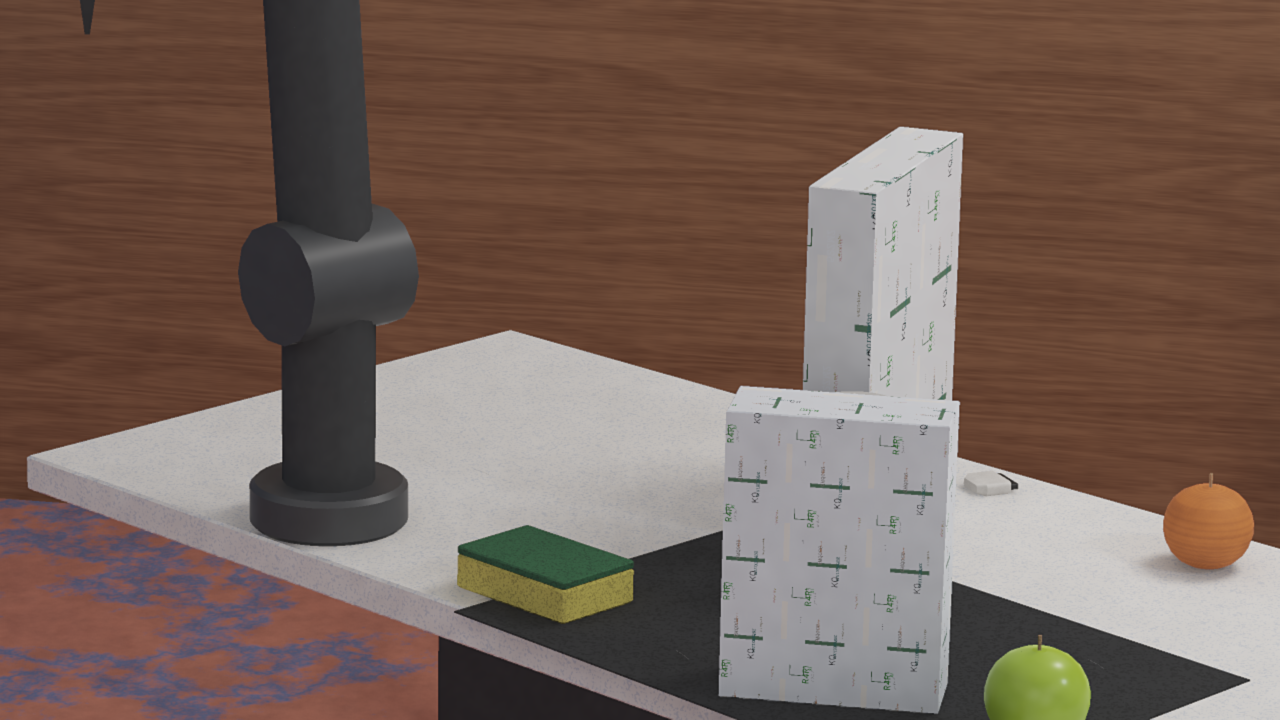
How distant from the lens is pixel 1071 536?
3.139m

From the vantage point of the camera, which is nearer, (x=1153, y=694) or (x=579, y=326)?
(x=1153, y=694)

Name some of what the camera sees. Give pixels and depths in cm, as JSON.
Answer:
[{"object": "plug", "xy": [989, 483], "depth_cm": 322.9}, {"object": "box", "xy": [838, 548], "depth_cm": 274.9}]

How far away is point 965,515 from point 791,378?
2.498 meters

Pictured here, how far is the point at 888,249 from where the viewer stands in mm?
3045

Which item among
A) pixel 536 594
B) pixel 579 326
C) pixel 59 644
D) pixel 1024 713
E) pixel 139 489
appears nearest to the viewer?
pixel 1024 713

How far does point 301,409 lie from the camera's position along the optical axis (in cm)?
308.1

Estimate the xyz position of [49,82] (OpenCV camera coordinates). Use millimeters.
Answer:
(-823, -387, 5750)

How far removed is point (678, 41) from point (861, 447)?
2.893 m

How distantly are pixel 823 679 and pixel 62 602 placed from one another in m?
2.884

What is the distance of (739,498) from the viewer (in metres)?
2.752

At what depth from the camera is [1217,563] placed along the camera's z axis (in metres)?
3.051

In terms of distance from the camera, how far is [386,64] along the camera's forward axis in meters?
5.658

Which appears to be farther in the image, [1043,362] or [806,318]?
[1043,362]

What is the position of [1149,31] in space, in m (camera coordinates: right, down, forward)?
(0.674, -0.435, 5.461)

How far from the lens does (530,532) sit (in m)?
3.020

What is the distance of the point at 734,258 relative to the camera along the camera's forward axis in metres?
5.646

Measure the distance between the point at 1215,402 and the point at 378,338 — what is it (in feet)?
3.813
